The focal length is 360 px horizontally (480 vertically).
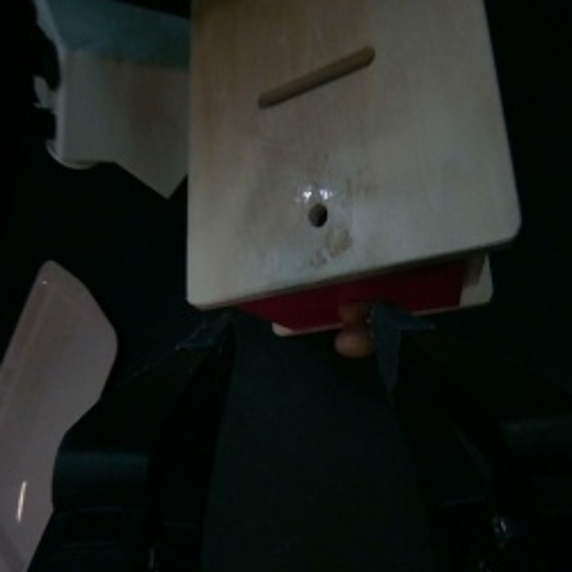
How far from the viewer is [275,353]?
255 mm

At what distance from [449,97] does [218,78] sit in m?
0.115

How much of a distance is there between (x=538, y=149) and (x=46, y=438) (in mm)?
429

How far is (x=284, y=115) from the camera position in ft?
0.549

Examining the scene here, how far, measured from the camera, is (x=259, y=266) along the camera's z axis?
15.8 cm

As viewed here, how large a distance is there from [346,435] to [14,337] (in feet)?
1.175

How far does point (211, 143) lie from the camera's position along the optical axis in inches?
7.18

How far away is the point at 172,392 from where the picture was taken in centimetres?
8.8

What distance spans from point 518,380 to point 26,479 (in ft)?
1.357

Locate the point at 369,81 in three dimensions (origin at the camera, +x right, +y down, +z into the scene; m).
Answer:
(0.036, -0.066, 0.153)

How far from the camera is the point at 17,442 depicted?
35.4 centimetres

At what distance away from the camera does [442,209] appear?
0.132 meters

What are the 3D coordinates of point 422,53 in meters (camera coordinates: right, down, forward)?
(0.056, -0.071, 0.145)

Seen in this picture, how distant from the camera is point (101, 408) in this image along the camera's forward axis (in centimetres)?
8.2

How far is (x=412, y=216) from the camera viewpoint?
13.5 cm

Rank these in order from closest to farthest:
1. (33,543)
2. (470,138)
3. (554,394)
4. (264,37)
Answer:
1. (554,394)
2. (470,138)
3. (264,37)
4. (33,543)

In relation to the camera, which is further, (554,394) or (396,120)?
(396,120)

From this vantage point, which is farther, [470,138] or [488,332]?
[488,332]

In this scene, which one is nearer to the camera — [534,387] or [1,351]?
[534,387]

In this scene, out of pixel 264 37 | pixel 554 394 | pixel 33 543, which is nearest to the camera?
pixel 554 394

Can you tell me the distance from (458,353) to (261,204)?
97mm

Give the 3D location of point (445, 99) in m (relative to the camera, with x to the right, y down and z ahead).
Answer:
(0.062, -0.054, 0.138)
